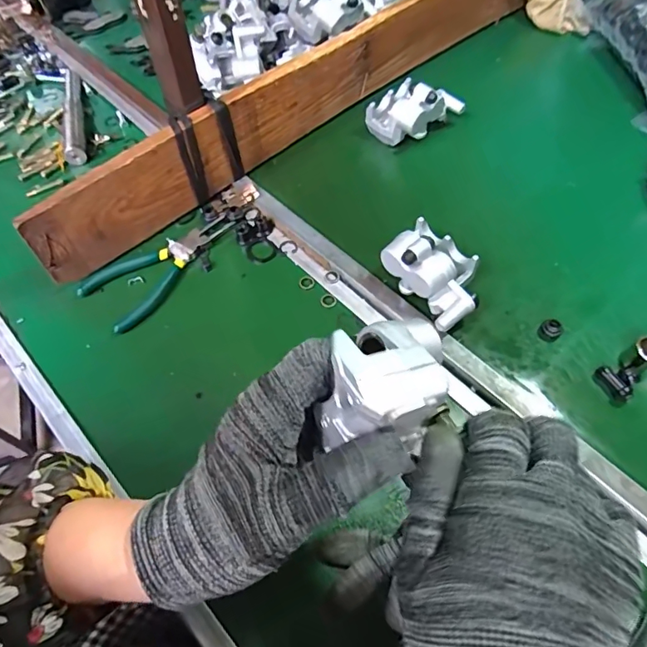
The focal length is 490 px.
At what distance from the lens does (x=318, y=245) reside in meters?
0.509

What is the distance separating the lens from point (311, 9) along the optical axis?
0.599 metres

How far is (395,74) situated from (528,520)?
0.620 meters

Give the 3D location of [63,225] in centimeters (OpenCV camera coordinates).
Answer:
(-23.1, -8.7, 43.4)

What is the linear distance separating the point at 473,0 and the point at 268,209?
436 mm

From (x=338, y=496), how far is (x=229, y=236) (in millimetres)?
379

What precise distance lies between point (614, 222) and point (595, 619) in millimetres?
471

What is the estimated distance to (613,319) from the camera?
18.36 inches

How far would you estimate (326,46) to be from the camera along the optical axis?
21.63 inches

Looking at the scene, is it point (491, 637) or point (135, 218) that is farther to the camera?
point (135, 218)

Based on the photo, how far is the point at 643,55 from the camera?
24.24 inches

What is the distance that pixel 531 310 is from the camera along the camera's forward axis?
1.536 feet

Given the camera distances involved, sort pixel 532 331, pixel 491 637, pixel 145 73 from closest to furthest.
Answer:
pixel 491 637, pixel 532 331, pixel 145 73

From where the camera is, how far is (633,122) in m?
0.623

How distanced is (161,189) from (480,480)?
415mm

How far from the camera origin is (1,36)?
0.737 metres

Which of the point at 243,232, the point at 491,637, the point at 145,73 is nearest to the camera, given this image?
the point at 491,637

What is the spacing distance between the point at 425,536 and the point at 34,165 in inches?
23.73

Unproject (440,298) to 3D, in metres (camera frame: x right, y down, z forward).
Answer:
(0.105, -0.022, 0.441)

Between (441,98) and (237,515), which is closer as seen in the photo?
(237,515)

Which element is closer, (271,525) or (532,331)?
(271,525)

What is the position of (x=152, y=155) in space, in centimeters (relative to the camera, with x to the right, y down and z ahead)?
(-15.9, -15.7, 45.6)

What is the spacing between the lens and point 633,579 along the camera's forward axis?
194 millimetres
